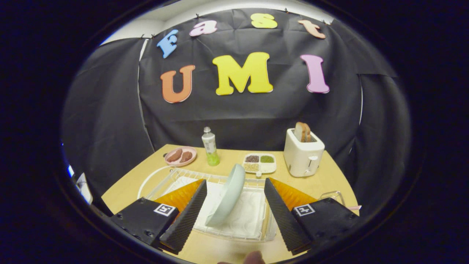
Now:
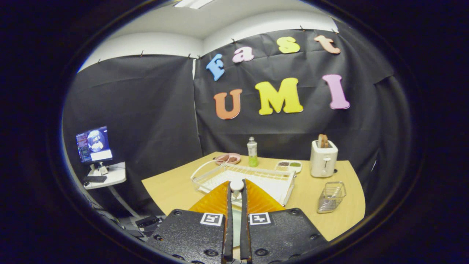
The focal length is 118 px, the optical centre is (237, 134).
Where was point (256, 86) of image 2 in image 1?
[214, 61]
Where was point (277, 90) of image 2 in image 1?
[241, 65]
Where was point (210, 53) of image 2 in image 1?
[166, 30]
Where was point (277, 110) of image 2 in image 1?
[240, 90]
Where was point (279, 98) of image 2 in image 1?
[243, 75]
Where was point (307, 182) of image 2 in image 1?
[287, 182]
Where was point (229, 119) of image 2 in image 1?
[178, 102]
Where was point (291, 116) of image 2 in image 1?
[257, 97]
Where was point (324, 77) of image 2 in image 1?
[302, 57]
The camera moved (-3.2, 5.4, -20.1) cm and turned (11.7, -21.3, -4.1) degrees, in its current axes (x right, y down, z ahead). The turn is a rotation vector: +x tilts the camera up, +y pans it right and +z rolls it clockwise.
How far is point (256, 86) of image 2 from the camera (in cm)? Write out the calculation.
Match in image 1: (214, 61)
Lens distortion: too large to triangulate
Depth ≈ 90.9 cm
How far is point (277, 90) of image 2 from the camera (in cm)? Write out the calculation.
Match in image 1: (241, 65)
Lens distortion: too large to triangulate
Depth ≈ 83.0 cm
